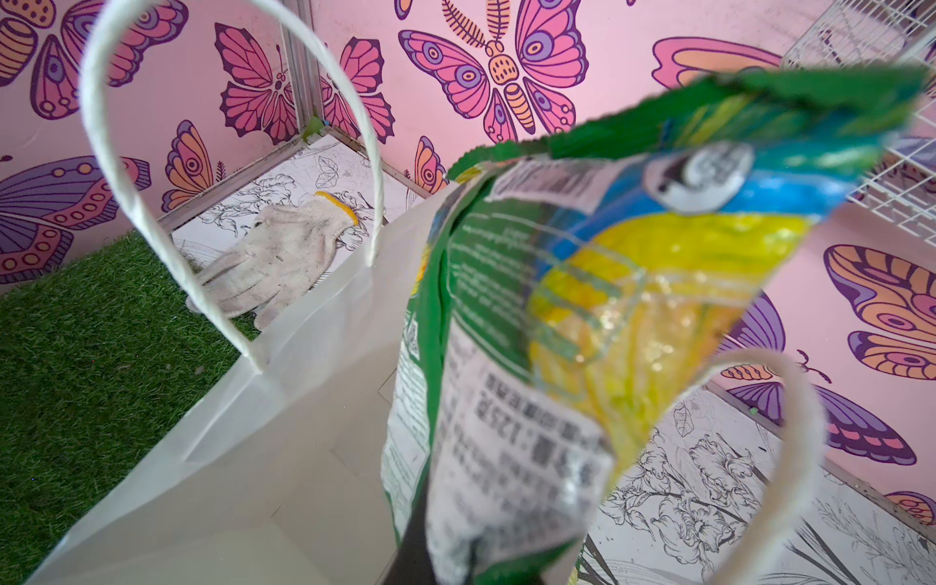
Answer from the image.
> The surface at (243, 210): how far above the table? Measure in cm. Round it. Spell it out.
zero centimetres
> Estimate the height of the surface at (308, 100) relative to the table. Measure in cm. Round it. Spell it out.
two centimetres
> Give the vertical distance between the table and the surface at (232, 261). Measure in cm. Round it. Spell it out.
two centimetres
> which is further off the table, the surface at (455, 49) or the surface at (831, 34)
the surface at (831, 34)
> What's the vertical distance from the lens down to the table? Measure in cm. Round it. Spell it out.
thirty-nine centimetres
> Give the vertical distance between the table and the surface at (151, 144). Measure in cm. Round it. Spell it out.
five centimetres
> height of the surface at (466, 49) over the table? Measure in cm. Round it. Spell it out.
twenty centimetres
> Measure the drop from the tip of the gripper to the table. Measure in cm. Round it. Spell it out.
twenty-nine centimetres
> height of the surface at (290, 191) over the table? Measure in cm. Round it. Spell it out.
zero centimetres
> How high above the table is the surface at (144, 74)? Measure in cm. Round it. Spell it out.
twelve centimetres
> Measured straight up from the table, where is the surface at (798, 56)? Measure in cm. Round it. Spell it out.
thirty-two centimetres
